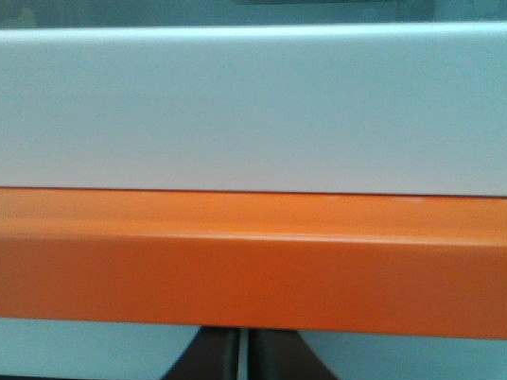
Say whether the orange bar is less than 3 cm from the pincer tips. Answer yes or no.
No.
